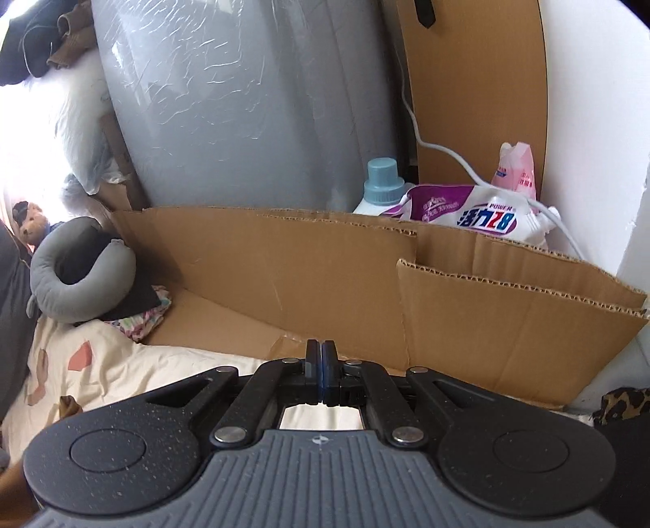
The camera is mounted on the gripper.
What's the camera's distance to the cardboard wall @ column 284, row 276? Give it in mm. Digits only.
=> 402
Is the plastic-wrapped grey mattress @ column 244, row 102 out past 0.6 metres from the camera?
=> no
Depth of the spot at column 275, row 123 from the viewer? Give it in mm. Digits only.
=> 326
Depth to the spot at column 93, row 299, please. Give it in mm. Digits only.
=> 471
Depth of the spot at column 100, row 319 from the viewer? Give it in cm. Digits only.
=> 48.5
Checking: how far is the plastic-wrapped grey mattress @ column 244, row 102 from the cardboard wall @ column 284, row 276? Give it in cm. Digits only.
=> 23.4
